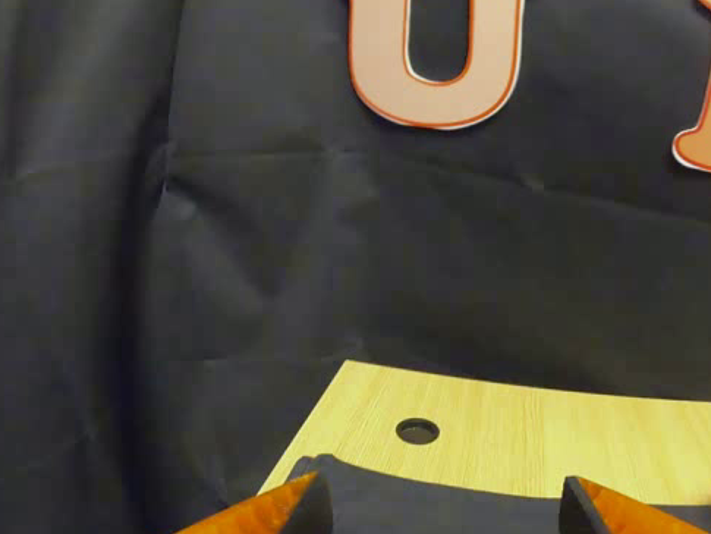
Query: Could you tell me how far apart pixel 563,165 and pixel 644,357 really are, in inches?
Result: 13.7 in.
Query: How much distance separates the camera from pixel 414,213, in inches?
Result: 27.4 in.
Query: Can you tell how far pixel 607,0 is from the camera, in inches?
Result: 18.1 in.
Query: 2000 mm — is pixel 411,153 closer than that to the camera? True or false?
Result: True.
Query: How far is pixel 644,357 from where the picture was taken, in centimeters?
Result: 58.7 cm.
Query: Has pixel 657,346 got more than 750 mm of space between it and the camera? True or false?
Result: False.
